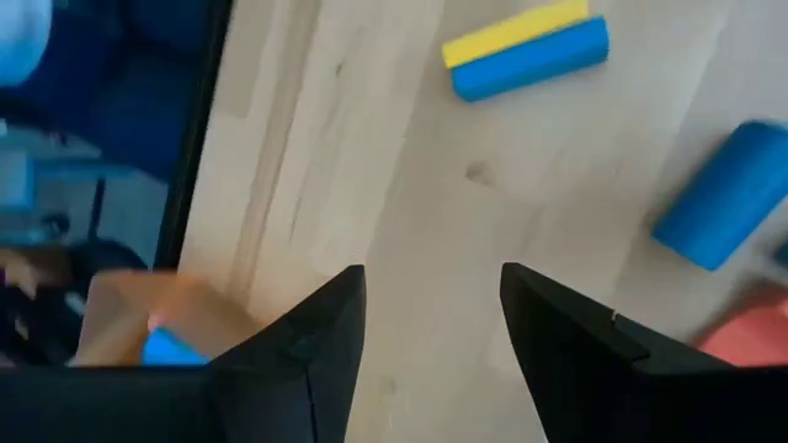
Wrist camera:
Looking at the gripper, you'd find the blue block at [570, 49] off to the right in this shot.
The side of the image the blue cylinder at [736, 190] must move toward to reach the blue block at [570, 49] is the left.
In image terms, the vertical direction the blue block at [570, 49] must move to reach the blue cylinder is down.
